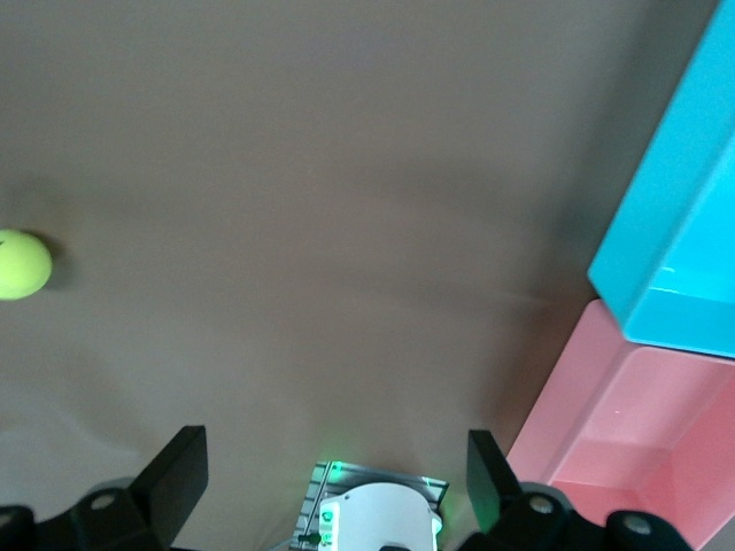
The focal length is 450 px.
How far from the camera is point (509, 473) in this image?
11.9 cm

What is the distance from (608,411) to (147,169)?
598mm

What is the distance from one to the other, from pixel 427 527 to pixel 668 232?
0.526 metres

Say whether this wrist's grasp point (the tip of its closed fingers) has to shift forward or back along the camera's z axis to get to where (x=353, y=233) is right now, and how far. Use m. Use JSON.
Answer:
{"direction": "forward", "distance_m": 0.287}

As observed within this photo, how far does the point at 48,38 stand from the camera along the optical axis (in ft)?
1.204

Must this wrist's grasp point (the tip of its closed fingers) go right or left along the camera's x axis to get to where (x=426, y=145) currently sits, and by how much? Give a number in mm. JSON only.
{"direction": "right", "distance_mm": 63}

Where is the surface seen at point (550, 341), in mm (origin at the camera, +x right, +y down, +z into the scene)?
(209, 75, 514)

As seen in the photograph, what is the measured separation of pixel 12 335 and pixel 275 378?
0.966 ft

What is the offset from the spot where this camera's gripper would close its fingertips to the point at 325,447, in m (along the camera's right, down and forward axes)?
(-0.049, 0.166, 0.424)

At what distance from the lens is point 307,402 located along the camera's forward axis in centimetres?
54.9

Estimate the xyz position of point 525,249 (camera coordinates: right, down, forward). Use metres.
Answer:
(0.162, -0.029, 0.463)

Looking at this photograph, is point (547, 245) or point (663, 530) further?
point (547, 245)

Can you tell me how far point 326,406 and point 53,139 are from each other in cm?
40.2

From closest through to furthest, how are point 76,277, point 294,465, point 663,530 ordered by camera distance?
point 663,530 < point 76,277 < point 294,465

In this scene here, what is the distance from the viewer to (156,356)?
1.678 ft

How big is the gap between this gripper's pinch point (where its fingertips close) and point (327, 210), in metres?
0.305

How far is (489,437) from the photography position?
0.446 ft

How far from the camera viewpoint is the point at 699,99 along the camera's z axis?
33.8 cm

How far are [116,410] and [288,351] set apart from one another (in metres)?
0.237

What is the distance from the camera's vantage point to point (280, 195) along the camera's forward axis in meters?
0.431

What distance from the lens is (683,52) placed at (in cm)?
38.0

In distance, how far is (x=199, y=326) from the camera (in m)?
0.495

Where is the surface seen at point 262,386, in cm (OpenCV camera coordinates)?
(-13.0, 13.2, 53.5)

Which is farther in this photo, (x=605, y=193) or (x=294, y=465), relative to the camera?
(x=294, y=465)

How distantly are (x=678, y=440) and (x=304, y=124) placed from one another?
615mm

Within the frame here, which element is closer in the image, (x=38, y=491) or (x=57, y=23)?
(x=57, y=23)

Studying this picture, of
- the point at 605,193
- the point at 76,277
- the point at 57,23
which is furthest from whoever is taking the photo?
the point at 76,277
